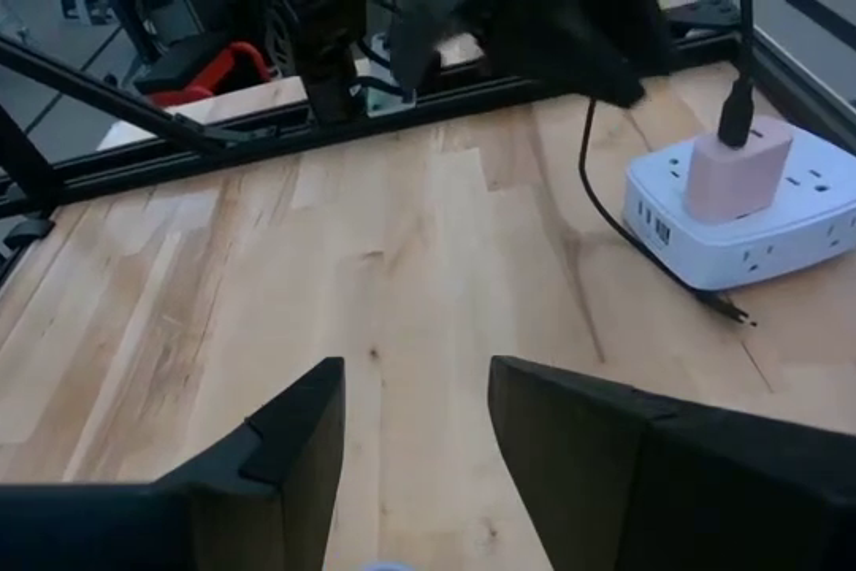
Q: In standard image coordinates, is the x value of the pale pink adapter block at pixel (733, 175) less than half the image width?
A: no
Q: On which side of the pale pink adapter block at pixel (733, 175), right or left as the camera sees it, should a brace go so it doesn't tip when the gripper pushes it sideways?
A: right
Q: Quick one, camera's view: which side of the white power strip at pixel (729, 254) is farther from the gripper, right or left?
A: right
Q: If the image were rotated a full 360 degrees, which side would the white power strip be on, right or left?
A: right
